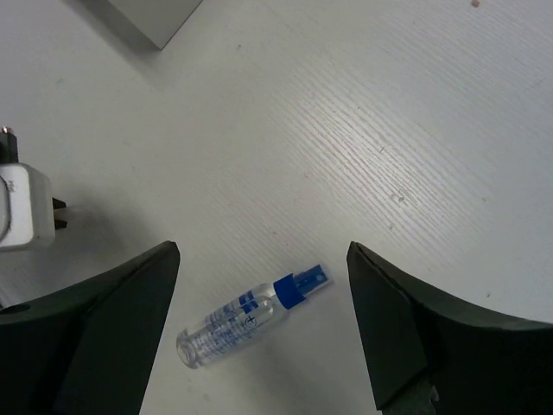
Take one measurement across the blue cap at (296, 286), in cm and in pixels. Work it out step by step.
Actual size ≈ 3.8 cm
Endpoints: (278, 298), (323, 271)
Apparent size = √((323 − 278)² + (298 − 271)²) = 52 px
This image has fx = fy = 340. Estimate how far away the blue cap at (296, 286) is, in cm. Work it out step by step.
Depth = focal length × actual size ÷ apparent size = 340 × 3.8 ÷ 52 = 24.8 cm
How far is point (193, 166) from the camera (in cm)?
29.5
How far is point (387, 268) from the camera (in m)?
0.112
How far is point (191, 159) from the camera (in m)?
0.296
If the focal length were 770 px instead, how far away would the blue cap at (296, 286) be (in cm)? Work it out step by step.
Depth = focal length × actual size ÷ apparent size = 770 × 3.8 ÷ 52 = 56.3 cm
